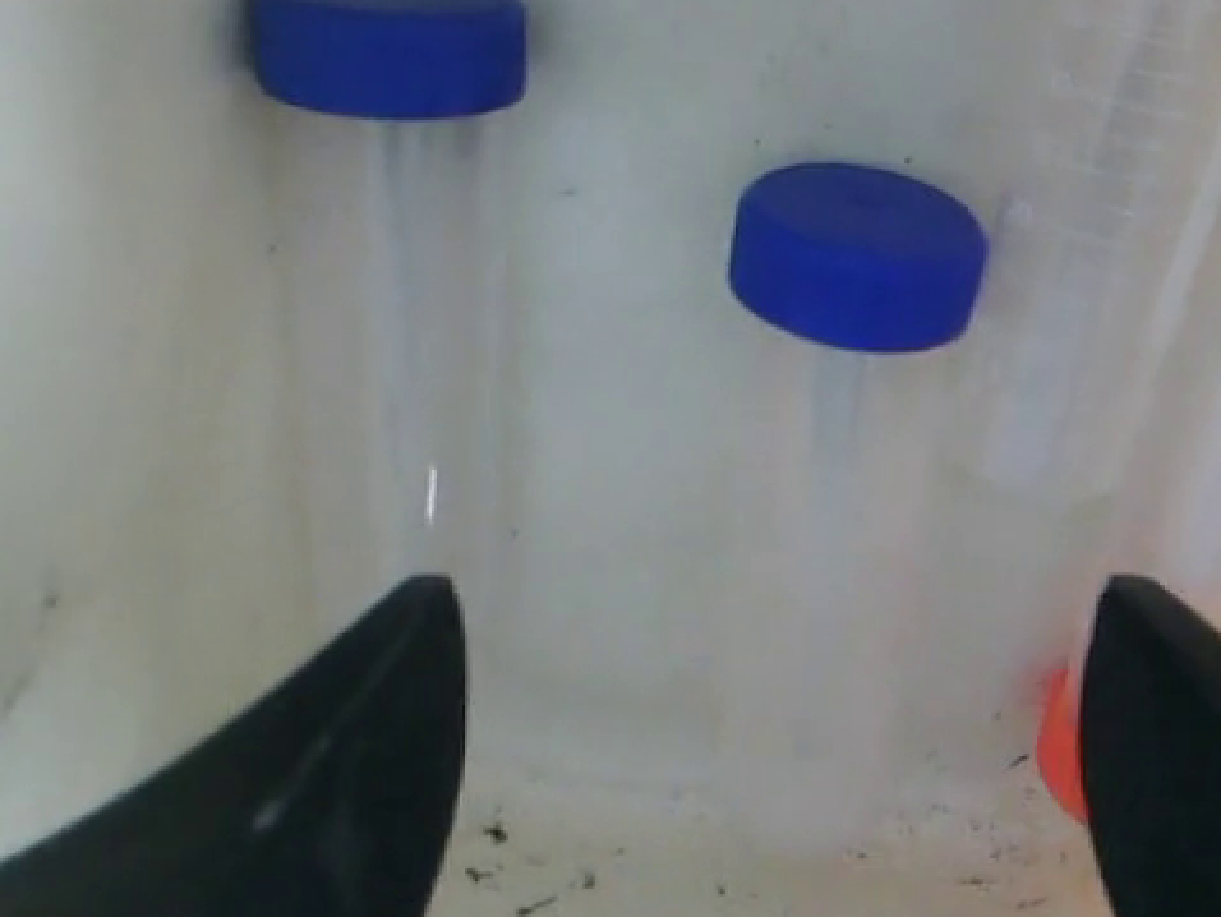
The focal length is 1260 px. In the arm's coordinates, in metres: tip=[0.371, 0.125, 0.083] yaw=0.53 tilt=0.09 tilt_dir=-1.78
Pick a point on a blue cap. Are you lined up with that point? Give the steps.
Blue cap: at (856, 259)
Spot straight below the gripper: (811, 325)
Gap right in the image ≈ 0.006 m
Gap up in the image ≈ 0.022 m
Image right, in the arm's axes = (cos(yaw), sin(yaw)) = (cos(0.53), sin(0.53)) = (0.863, 0.506)
Image up, in the arm's axes = (-sin(yaw), cos(yaw)) = (-0.506, 0.863)
Move = gap right · image right + gap up · image up = 0.006 · (0.863, 0.506) + 0.022 · (-0.506, 0.863) = (-0.006, 0.022) m
New position = tip + move = (0.371, 0.125) + (-0.006, 0.022) = (0.365, 0.147) m
Distance to move = √((-0.006)² + 0.022²) = 0.023 m
Lined up (within 0.02 m)? 0.023 ≥ 0.02, so no
